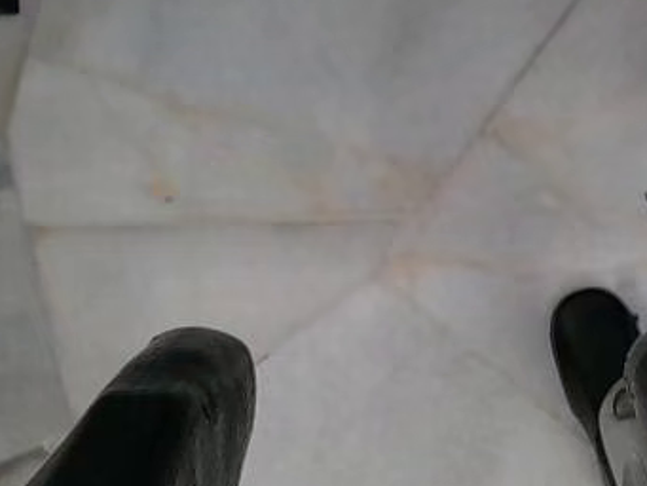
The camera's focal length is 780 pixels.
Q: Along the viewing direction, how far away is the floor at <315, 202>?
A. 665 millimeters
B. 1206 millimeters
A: A
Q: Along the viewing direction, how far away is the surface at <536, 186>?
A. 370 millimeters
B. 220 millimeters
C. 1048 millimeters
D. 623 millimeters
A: D
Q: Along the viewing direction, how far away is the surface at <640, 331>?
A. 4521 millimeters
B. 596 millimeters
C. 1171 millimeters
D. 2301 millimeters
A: B
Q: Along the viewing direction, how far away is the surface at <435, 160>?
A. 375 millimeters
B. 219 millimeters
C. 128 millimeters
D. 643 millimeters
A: D
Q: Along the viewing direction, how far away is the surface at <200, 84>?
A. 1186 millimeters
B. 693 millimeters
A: B
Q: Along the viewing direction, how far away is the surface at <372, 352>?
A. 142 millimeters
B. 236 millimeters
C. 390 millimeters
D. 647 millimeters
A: D
